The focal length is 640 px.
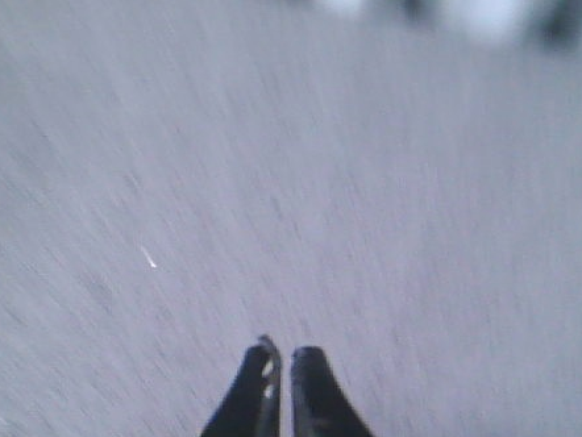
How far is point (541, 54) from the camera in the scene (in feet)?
1.947

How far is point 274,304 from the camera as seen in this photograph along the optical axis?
44.9 centimetres

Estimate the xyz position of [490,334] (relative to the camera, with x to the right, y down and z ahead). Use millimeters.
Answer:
(136, 79, 442)

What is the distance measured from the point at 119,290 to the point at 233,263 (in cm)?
8.2

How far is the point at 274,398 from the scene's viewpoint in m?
0.092

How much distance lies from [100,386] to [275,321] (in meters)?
0.120

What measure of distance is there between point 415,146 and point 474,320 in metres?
0.156

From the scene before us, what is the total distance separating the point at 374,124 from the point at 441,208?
0.095 meters

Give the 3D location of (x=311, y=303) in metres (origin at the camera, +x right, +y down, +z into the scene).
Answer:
(0.014, 0.059, 0.451)

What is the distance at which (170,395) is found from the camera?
411mm

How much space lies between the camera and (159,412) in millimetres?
405

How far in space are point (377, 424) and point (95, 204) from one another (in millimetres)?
258

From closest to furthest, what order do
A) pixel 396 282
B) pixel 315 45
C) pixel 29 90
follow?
pixel 396 282
pixel 29 90
pixel 315 45

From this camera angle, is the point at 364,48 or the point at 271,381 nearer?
the point at 271,381

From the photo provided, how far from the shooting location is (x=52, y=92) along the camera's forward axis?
0.545 meters

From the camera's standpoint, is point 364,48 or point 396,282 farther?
point 364,48

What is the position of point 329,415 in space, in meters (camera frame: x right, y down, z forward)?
(0.005, 0.027, 0.087)

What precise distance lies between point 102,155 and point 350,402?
0.270 m

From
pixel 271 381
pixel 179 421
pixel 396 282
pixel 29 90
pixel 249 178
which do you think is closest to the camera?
pixel 271 381

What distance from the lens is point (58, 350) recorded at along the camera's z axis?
42.3cm

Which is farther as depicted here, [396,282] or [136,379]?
[396,282]

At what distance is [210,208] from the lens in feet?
1.606

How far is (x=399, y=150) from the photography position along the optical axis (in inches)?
20.79
